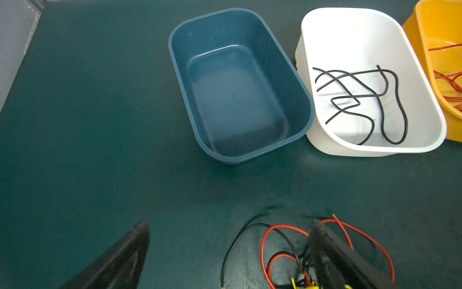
Question: left or right: which way does the white tub at (350, 39) go to reach the blue tub at (247, 98)? Return JSON.
Answer: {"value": "left"}

Question: Would moving the gripper ahead by 0.17 m carry its fingertips past the blue tub at (247, 98)? Return JSON.
Answer: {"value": false}

Question: For the gripper to reach the white tub at (350, 39), is the correct image-space direction down or up? Return JSON.
Answer: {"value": "up"}

Question: Vertically in the frame, which direction is the white tub at (350, 39) from the blue tub at (247, 98): down or up? Return JSON.
Answer: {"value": "up"}

Question: gripper goes 0.1 m forward, fingertips short of the white tub at (350, 39)? Return JSON.
Answer: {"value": true}

